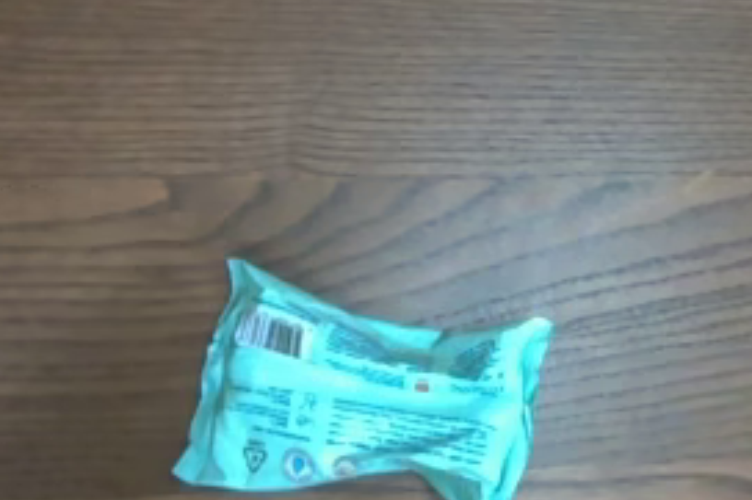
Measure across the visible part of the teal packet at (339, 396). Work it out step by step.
Actual span ≈ 12.3 cm
Endpoints: (205, 370), (530, 433)
Apparent span = √((530 − 205)² + (433 − 370)²) = 331 px
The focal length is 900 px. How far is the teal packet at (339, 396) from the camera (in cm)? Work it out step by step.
Distance from the camera = focal length × actual span / apparent span = 900 × 12.3 / 331 = 33.4 cm
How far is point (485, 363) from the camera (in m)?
0.335
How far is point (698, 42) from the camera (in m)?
0.391
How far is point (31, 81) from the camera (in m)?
0.346
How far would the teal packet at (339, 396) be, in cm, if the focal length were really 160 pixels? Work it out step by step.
Distance from the camera = focal length × actual span / apparent span = 160 × 12.3 / 331 = 5.9 cm
